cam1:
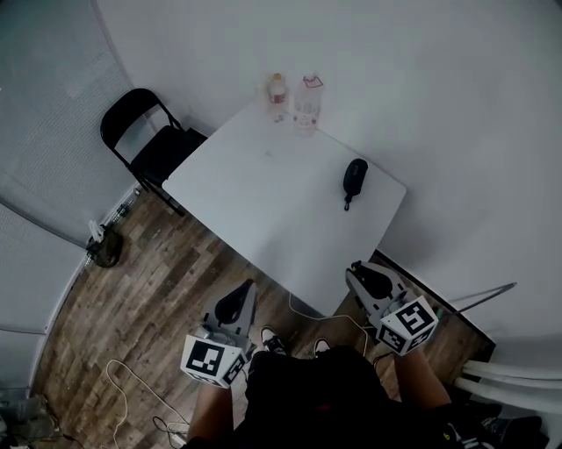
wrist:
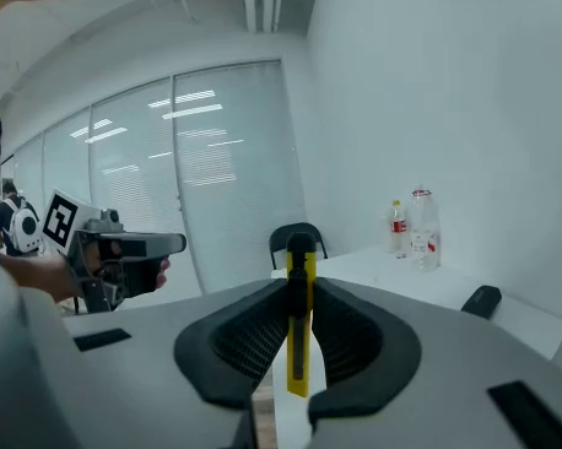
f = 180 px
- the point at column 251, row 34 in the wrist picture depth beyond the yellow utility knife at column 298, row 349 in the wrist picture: 119.9 cm
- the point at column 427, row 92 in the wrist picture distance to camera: 37.6 cm
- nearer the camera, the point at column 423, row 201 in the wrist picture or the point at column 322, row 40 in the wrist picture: the point at column 423, row 201 in the wrist picture
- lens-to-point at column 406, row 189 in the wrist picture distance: 62.7 cm
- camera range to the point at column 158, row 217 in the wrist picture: 165.3 cm
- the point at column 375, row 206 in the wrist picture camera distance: 90.1 cm
